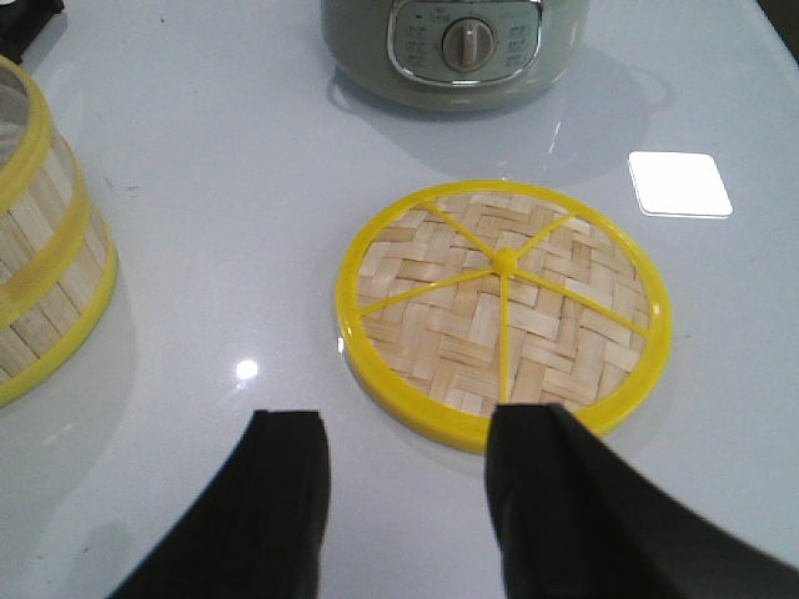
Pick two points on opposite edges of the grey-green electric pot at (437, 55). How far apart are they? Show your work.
True size ≈ 20.8 cm
Opposite edges: (333, 55), (572, 55)
Size in the image = 572 − 333 = 239 px
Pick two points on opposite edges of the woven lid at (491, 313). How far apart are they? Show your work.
True size ≈ 21.5 cm
Opposite edges: (342, 336), (663, 287)
Size in the image = √((663 − 342)² + (336 − 287)²) = 325 px
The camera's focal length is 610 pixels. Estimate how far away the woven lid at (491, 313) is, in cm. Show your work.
Depth = focal length × true size / size in the image = 610 × 21.5 / 325 = 40.4 cm
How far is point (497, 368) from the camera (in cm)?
36.0
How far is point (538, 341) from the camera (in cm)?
36.7
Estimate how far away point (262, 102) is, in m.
0.57
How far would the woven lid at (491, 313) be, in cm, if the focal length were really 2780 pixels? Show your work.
Depth = focal length × true size / size in the image = 2780 × 21.5 / 325 = 183.9 cm
